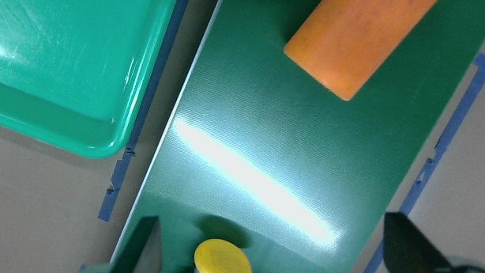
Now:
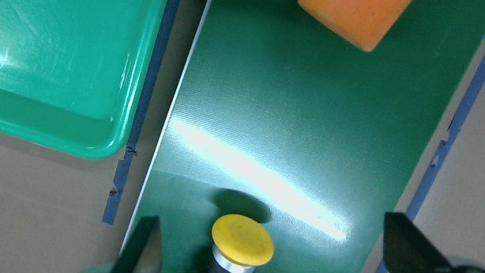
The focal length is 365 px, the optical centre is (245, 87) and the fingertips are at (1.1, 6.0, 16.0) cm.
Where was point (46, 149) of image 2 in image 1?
[48, 145]
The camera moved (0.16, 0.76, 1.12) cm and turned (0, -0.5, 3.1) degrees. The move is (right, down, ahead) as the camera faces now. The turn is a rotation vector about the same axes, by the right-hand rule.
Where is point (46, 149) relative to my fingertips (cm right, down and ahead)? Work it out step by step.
Same point in image 1: (48, 145)
Lens distortion: small
Without the rotation = (48, 145) rotated by (0, 0.5, -3.1) degrees = (55, 155)
Shift in x = 55 - 46 = 9 px, too small to triangulate
Depth ≈ 29.3 cm
Right of the camera = (x - centre x) * depth / focal length = (46 - 245) * 29.3 / 365 = -16.0 cm
Down from the camera = (y - centre y) * depth / focal length = (149 - 87) * 29.3 / 365 = 5.0 cm
Offset = (right, down, depth) - fingertips = (-16.0, 5.0, 29.3) - (1.1, 6.0, 16.0) = (-17.1, -1.0, 13.3) cm
Between the fingers? no
